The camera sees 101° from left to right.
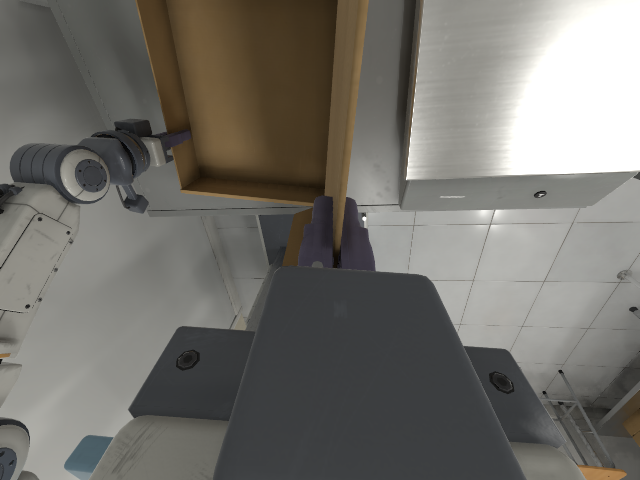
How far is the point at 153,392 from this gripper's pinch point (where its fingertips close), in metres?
0.133

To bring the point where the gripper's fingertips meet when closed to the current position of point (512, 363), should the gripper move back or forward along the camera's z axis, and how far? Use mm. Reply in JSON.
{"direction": "back", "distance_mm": 107}

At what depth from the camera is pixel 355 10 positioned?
0.257 feet

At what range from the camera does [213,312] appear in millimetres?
1612

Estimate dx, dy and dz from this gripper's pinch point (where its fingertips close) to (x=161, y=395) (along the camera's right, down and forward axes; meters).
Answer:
(-0.040, 0.050, -0.117)

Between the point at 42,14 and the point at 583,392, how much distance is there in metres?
3.705

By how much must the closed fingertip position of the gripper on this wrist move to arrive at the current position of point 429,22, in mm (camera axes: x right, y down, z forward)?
(130, -257, 167)

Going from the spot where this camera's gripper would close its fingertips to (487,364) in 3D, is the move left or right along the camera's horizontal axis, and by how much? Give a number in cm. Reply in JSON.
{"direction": "right", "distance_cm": 2.9}

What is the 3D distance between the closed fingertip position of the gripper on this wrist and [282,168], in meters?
0.422

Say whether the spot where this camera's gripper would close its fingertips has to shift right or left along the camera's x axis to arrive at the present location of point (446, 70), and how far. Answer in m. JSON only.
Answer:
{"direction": "right", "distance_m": 0.164}

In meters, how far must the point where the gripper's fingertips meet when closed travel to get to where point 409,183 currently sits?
0.347

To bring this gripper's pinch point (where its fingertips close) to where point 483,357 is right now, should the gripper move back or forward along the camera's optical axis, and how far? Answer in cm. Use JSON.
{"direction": "back", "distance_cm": 10.6}

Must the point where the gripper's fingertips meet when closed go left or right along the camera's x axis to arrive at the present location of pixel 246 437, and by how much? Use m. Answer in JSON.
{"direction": "left", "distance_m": 0.017}

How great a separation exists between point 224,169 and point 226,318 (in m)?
1.445

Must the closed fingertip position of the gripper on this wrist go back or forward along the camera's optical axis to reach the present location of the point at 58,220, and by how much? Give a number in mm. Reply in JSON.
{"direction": "forward", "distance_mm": 114}

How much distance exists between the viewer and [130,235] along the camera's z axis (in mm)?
1018

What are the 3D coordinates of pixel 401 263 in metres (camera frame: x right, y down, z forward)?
(0.507, 0.146, 1.630)

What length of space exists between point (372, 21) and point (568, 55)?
274 mm

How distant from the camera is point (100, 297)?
0.896 metres

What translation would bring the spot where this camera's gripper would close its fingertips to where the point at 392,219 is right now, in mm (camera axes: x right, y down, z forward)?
(399, -96, 1311)
